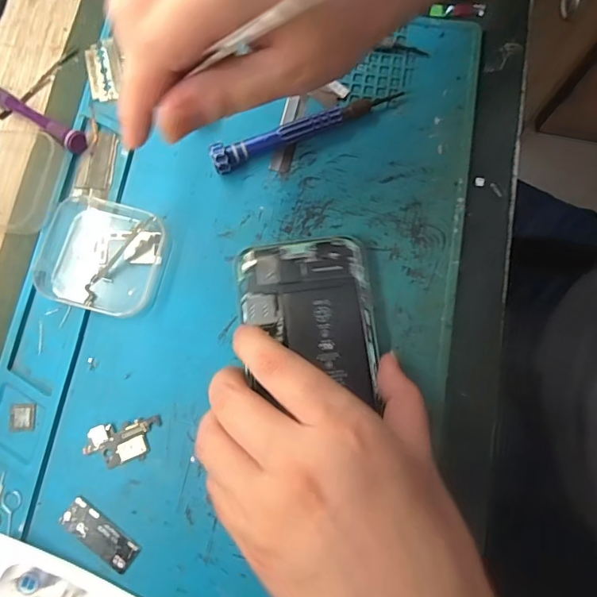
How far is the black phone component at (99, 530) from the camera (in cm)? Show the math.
Opposite edges: (67, 508), (132, 562)
Real span across the view: about 4.4 cm
Span in the image = sqrt((132 - 67)^2 + (562 - 508)^2) = 85 px
Focal length: about 450 px
Distance from the camera = focal length * real span / span in the image = 450 * 4.4 / 85 = 23.3 cm
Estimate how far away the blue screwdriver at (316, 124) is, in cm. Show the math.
Opposite edges: (210, 155), (405, 94)
Real span across the view: about 12.4 cm
Span in the image = sqrt((405 - 210)^2 + (155 - 94)^2) = 204 px
Distance from the camera = focal length * real span / span in the image = 450 * 12.4 / 204 = 27.4 cm
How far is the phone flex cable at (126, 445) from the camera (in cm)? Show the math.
Opposite edges: (87, 437), (162, 424)
Real span across the view: about 4.1 cm
Span in the image = sqrt((162 - 87)^2 + (437 - 424)^2) = 76 px
Distance from the camera = focal length * real span / span in the image = 450 * 4.1 / 76 = 24.3 cm
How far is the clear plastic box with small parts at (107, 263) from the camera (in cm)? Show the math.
Opposite edges: (43, 240), (161, 273)
Real span across the view: about 7.1 cm
Span in the image = sqrt((161 - 43)^2 + (273 - 240)^2) = 123 px
Distance from the camera = focal length * real span / span in the image = 450 * 7.1 / 123 = 26.0 cm
